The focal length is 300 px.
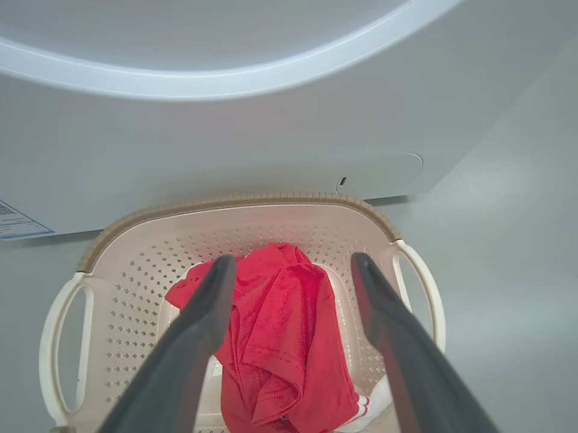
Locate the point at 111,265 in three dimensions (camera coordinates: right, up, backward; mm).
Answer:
(-159, -44, -258)

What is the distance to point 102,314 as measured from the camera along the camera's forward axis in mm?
245

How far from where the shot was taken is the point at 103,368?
235 mm

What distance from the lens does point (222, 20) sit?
0.613 ft

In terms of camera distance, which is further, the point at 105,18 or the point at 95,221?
the point at 95,221

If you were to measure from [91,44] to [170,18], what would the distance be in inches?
2.10

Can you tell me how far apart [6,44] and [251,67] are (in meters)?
0.153

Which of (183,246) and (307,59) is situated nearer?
(307,59)

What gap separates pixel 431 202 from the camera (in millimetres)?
496

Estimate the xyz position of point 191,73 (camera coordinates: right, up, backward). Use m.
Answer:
(-0.071, 0.104, -0.216)

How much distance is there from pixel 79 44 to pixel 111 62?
0.065 feet

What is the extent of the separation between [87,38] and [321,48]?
15.2cm

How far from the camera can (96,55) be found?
0.192m

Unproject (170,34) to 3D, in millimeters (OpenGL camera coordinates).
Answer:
(-75, 116, -187)

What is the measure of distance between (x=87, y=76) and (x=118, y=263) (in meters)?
0.156

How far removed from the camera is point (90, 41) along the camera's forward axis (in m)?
0.182

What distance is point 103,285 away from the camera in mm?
251

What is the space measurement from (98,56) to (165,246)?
0.173 m

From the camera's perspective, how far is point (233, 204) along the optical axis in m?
0.278

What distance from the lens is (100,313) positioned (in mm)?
244
